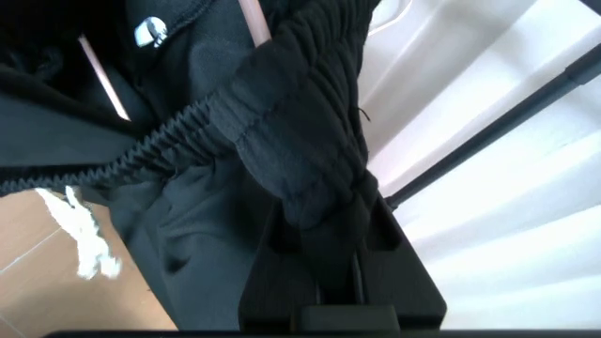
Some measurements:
(1) Let me know the depth of the spot at (555, 222). [meters] A rough figure will do. Answer in JSON.
Solution: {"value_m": 0.67}
(2) What's the distance between the spot at (555, 222) and the spot at (52, 289)? [meters] A rough figure will do. Answer in JSON.
Solution: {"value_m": 1.39}
(3) Judging from the image, how far is the spot at (32, 293) from the spot at (423, 26)? [meters] A rough figure will do. Answer in JSON.
Solution: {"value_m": 1.26}
(4) Can you tell me whether the spot at (52, 289) or the spot at (582, 165) is closer to the camera? Answer in JSON.
Solution: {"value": "spot at (582, 165)"}
(5) Depth check: which is nearer the camera, the spot at (32, 293) or the spot at (534, 154)? Answer in JSON.
Solution: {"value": "spot at (534, 154)"}
(6) For this image, is the camera closer to the spot at (522, 195) or not, when compared with the spot at (423, 26)? Answer in JSON.
Solution: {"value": false}
(7) what is distance between the spot at (582, 165) and the spot at (522, 195)
[meters] A rough figure will do. Answer in JSON.
Solution: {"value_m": 0.13}
